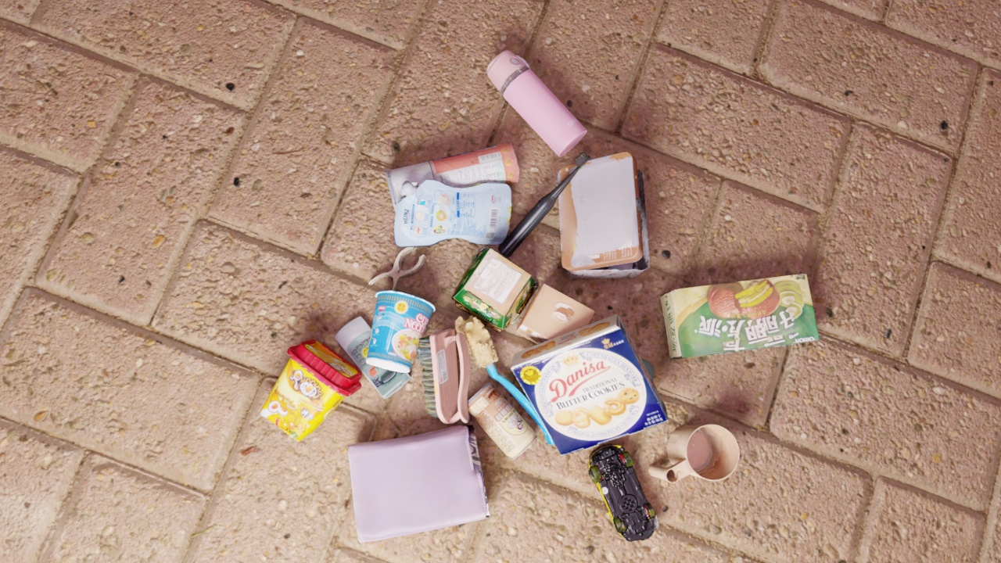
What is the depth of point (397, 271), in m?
1.163
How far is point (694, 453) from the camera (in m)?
1.083
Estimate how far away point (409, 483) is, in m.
1.041
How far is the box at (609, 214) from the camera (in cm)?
115.5
